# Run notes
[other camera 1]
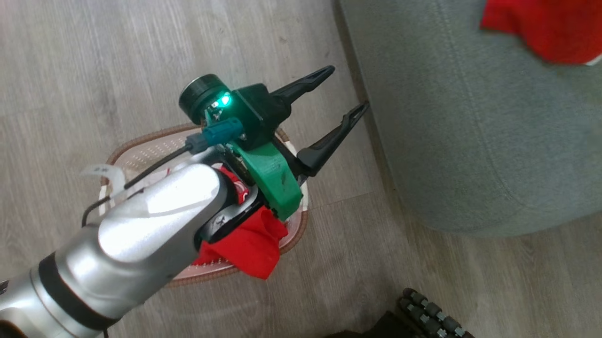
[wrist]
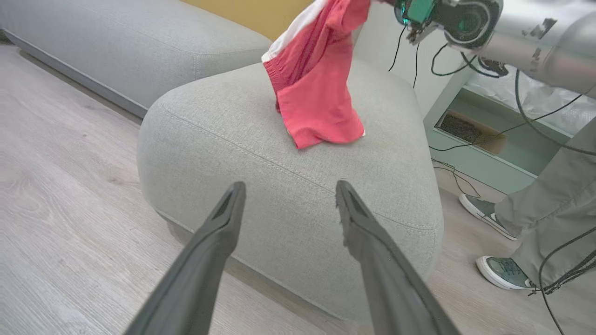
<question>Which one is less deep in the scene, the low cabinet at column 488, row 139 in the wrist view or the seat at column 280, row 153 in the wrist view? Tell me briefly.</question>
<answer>Closer: the seat</answer>
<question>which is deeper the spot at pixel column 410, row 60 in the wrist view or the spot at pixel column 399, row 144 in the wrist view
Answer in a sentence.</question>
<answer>The spot at pixel column 410, row 60 in the wrist view lies farther out.</answer>
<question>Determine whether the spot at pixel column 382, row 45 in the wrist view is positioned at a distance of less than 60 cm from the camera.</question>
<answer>Nope.</answer>
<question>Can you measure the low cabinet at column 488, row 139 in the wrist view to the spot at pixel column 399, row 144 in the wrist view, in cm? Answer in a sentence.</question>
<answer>The distance is about 123.4 cm.</answer>
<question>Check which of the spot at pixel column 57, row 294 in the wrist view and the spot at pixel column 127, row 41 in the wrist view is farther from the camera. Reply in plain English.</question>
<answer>The spot at pixel column 127, row 41 in the wrist view.</answer>
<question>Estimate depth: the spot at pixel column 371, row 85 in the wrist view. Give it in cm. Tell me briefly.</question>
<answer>Roughly 73.3 cm from the viewpoint.</answer>
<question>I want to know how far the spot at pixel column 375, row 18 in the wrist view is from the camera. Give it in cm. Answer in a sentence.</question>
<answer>Its depth is about 125.5 cm.</answer>
